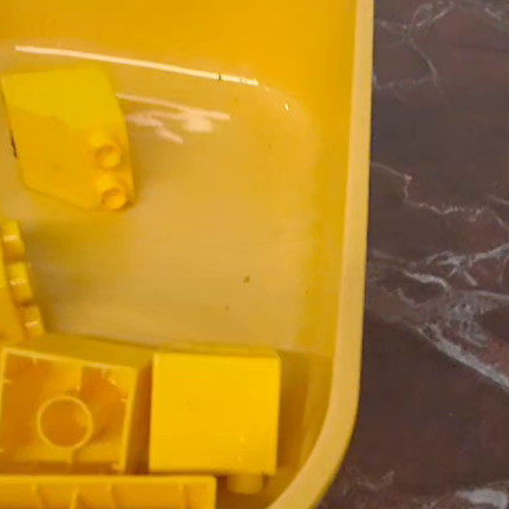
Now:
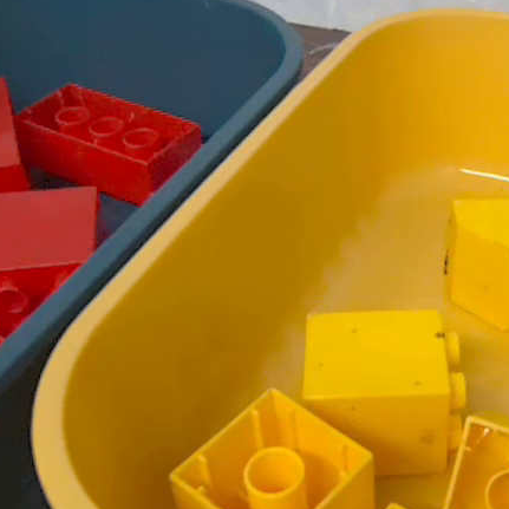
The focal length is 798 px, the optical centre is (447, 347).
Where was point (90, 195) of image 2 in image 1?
out of view
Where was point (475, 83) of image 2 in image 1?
out of view
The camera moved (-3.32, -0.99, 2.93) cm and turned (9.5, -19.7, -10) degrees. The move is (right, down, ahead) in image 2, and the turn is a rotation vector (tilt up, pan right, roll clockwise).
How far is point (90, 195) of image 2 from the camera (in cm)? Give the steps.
Match in image 1: out of view, so can't triangulate
Depth by eye ~ 25.7 cm
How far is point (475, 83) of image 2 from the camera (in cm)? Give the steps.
Match in image 1: out of view, so can't triangulate
Depth by eye ~ 29.6 cm
